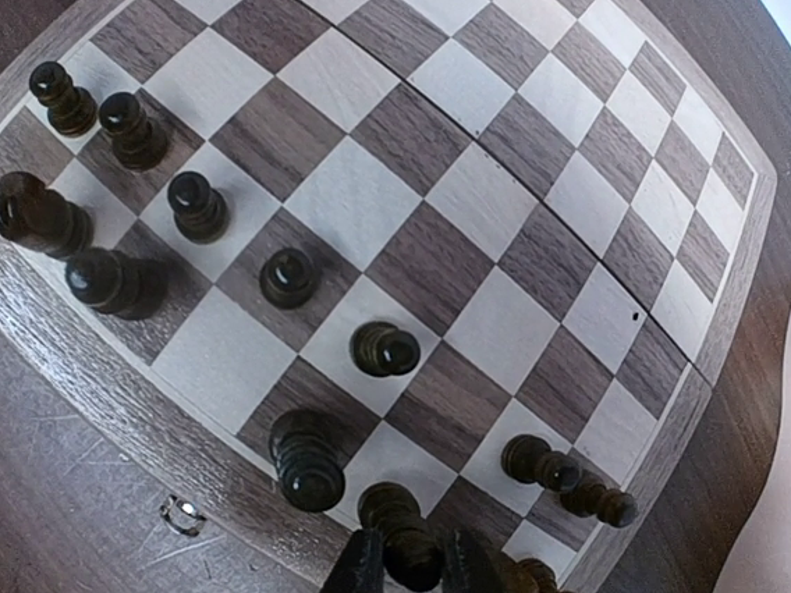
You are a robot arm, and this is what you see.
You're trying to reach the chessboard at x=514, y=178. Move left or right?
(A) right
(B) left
(A) right
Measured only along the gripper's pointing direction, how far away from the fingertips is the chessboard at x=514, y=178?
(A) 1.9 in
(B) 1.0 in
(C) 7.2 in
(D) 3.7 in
(D) 3.7 in
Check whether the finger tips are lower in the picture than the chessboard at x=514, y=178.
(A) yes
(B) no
(A) yes
